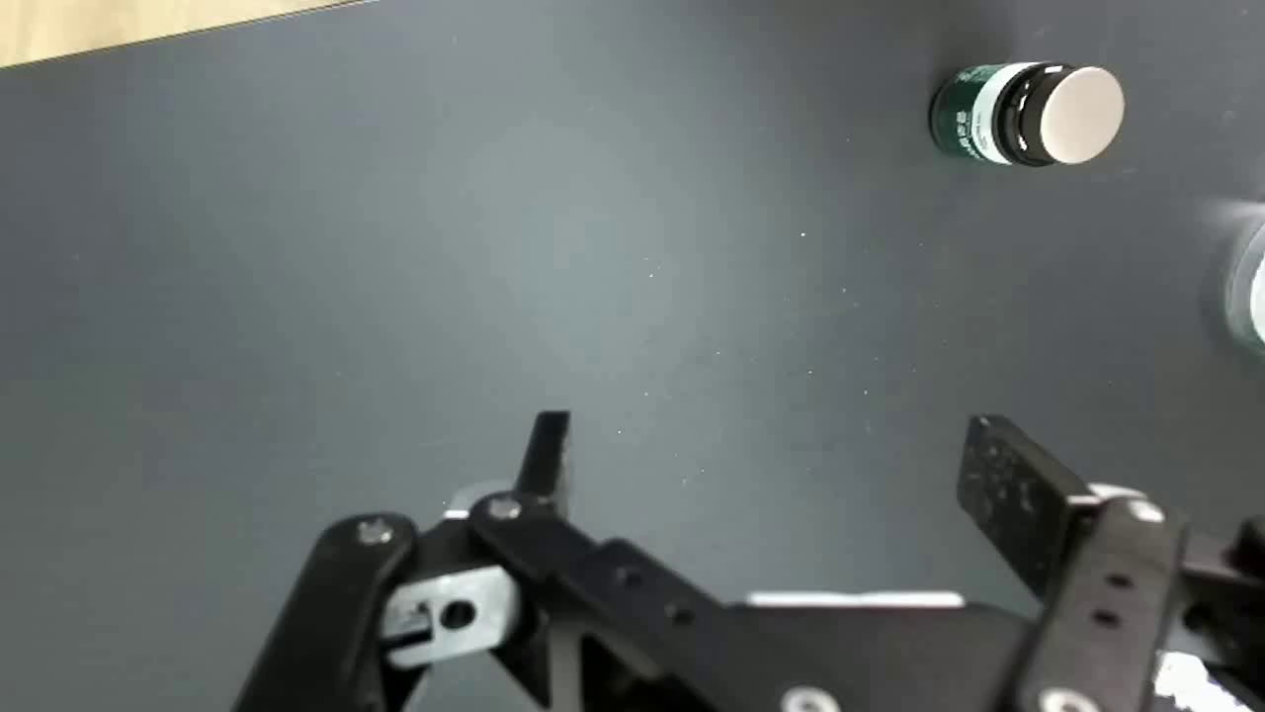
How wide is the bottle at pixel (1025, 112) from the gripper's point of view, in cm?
Something like 6.4 cm.
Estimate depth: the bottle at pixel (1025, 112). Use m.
Maybe 0.449 m.
